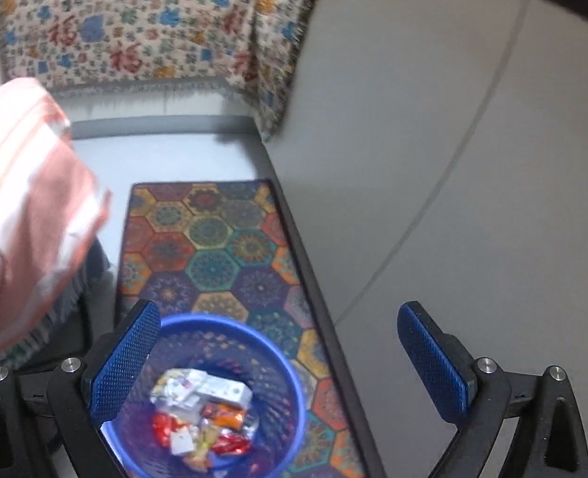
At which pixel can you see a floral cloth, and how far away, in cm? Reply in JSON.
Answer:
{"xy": [137, 12], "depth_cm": 61.0}

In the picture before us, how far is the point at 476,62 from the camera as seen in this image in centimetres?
22.6

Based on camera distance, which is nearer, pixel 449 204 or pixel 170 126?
pixel 449 204

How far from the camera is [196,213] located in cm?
82.3

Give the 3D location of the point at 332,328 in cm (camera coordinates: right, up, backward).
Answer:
(8.4, -19.4, -61.2)

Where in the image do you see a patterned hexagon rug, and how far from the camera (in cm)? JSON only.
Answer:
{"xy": [213, 238], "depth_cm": 77.8}

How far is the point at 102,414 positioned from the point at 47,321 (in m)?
0.388

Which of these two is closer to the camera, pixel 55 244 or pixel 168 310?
pixel 55 244

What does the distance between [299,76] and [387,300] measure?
562mm

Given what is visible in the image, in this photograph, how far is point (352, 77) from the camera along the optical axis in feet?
1.476

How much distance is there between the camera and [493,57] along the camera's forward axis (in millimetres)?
204

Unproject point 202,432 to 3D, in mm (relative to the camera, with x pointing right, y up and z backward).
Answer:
(-150, -334, -403)

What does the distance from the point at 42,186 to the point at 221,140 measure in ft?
3.198

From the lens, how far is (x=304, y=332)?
66.3 cm

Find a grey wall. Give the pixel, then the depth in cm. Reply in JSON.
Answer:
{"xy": [468, 144], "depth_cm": 26.5}

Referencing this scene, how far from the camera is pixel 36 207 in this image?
7.48 inches

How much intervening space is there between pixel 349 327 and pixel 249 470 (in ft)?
1.031

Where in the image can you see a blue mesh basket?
[293, 385]

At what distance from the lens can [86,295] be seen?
54.8 centimetres

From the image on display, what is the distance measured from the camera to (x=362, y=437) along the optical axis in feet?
1.612
